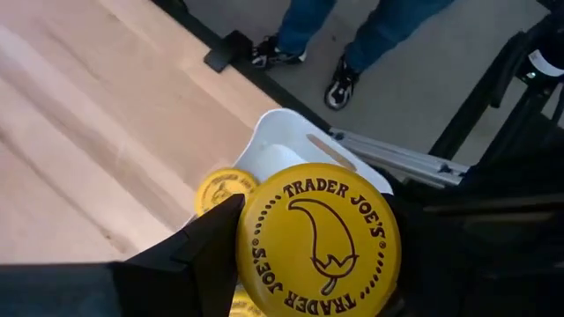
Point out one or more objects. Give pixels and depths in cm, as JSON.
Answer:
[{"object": "yellow-lidded jar", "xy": [318, 239], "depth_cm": 8.0}]

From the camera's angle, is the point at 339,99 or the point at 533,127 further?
the point at 339,99

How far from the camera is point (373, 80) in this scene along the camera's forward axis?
1241 mm

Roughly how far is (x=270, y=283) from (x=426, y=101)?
1352 millimetres

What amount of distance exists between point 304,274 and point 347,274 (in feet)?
0.039

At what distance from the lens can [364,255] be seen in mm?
79

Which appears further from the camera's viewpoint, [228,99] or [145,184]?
[228,99]

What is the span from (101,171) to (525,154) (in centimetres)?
37.4

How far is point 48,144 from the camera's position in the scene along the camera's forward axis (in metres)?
0.308

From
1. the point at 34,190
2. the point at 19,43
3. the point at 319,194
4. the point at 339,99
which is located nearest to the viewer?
the point at 319,194

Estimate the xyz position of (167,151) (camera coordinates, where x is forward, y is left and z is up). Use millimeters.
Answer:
(318, 130, 11)

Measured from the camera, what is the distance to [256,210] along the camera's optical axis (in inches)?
3.32

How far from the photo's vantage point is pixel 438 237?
7.0cm

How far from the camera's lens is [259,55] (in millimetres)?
1136

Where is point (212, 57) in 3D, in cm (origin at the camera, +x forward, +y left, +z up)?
(34.1, 8.6, 12.5)

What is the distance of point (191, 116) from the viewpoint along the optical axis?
329 mm

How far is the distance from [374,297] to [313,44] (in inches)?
50.16

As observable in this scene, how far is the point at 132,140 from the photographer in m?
0.317
